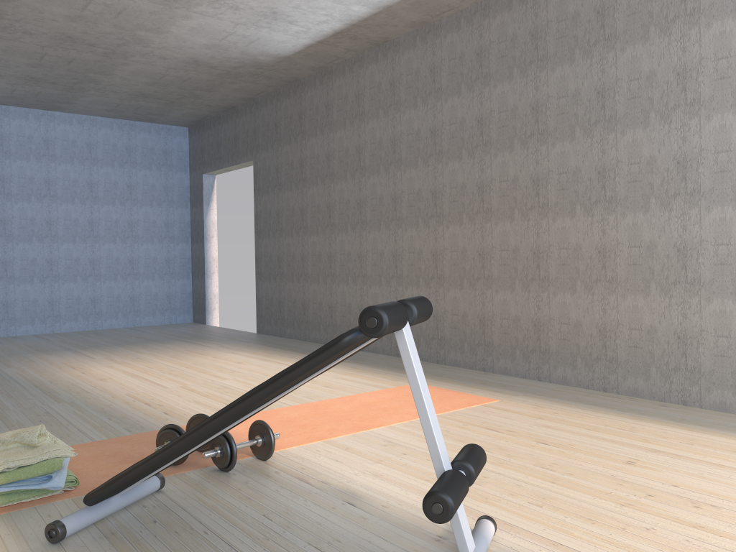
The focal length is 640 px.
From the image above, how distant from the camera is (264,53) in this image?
5852 mm

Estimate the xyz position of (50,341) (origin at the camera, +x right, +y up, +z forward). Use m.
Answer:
(-3.56, -0.73, 7.15)

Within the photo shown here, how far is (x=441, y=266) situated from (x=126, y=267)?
16.7 ft

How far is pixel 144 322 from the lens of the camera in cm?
867

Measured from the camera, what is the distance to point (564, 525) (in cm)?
205

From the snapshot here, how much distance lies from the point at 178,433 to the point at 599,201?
2858 mm

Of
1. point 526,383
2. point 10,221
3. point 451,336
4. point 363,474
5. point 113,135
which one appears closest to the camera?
point 363,474

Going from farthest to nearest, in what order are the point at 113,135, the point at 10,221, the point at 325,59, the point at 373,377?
the point at 113,135, the point at 10,221, the point at 325,59, the point at 373,377

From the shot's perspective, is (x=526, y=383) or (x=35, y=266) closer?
(x=526, y=383)

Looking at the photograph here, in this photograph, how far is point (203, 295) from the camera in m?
8.77

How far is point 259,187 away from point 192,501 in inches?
217

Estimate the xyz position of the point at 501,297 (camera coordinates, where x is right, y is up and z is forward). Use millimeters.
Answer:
(976, -160, 4666)

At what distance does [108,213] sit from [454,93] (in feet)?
17.5

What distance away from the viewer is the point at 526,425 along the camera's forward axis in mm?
3259

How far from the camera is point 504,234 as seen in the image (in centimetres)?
462

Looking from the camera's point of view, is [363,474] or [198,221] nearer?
[363,474]

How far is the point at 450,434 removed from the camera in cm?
312

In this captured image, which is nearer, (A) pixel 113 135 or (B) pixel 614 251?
(B) pixel 614 251

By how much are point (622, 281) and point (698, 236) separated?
20.7 inches

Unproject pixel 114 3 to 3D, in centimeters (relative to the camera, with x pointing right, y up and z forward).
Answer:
(-186, 200, 468)

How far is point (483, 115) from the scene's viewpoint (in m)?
4.75

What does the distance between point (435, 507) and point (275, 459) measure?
137 cm

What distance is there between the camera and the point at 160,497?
235cm
